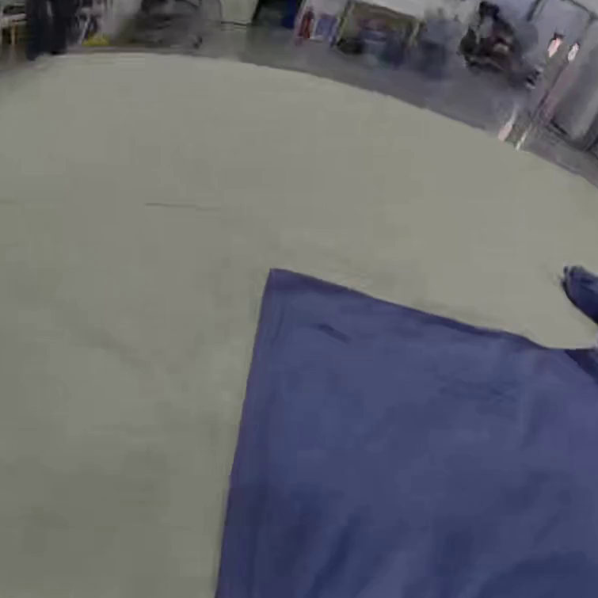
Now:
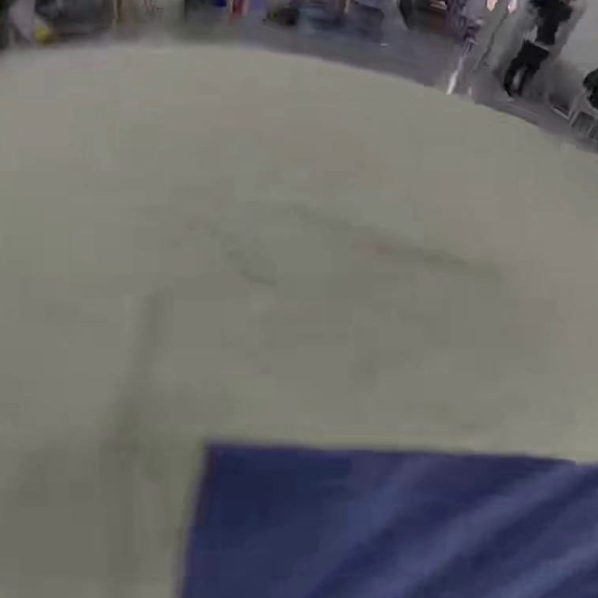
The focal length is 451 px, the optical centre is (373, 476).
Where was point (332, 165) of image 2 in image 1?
[381, 208]
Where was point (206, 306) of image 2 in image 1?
[241, 346]
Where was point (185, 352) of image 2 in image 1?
[216, 391]
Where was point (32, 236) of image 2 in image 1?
[76, 251]
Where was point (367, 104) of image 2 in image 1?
[421, 147]
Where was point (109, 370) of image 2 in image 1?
[139, 401]
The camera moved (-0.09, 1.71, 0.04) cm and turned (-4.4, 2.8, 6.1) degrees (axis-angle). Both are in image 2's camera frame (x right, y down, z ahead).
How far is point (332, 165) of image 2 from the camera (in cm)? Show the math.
Match in image 1: (381, 208)
Lens distortion: too large to triangulate
Estimated depth ≈ 48.1 cm
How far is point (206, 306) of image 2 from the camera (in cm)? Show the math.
Match in image 1: (241, 346)
Lens distortion: too large to triangulate
Estimated depth ≈ 30.6 cm
